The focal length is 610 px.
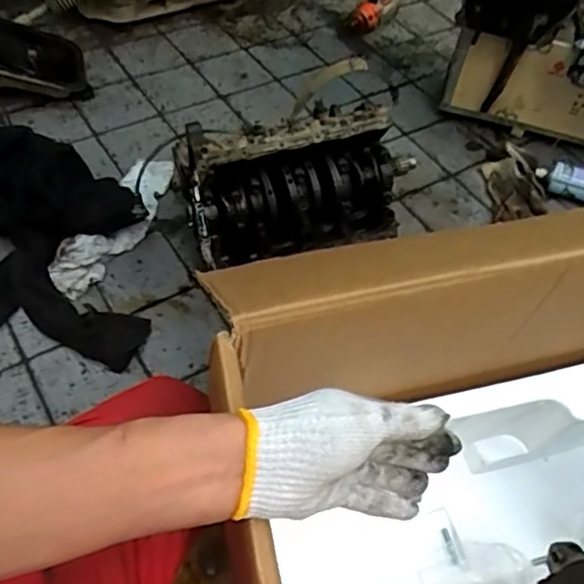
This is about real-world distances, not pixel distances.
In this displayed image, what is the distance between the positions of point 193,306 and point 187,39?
2.899 feet

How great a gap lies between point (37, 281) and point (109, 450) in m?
0.736

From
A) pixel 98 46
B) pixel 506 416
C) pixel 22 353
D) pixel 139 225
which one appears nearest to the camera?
pixel 506 416

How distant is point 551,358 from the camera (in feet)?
2.509

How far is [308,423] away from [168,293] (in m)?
0.710

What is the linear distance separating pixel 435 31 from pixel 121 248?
110.8 centimetres

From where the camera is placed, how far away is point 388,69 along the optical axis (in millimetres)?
1515

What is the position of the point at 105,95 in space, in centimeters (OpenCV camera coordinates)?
(-42.0, -44.3, 135.0)

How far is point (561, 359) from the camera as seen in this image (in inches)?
30.35

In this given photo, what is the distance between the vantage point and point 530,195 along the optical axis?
1.282m

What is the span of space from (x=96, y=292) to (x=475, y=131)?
92.4 cm

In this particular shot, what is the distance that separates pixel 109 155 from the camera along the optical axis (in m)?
1.246

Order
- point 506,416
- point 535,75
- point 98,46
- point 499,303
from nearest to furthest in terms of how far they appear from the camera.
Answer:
1. point 499,303
2. point 506,416
3. point 535,75
4. point 98,46

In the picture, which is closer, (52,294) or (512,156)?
(52,294)

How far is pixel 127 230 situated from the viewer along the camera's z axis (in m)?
1.101

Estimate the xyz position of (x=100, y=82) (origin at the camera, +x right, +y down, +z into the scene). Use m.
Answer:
(-0.449, -0.490, 1.400)

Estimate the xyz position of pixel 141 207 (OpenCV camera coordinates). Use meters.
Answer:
(-0.264, -0.149, 1.054)

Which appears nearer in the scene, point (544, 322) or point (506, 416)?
point (544, 322)

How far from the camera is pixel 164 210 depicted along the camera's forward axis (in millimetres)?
1179

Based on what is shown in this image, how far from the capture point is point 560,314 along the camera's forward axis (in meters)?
0.661

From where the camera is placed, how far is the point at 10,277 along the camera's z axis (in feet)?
3.322

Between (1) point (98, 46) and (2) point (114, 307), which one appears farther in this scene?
(1) point (98, 46)

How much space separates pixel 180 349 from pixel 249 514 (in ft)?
2.042
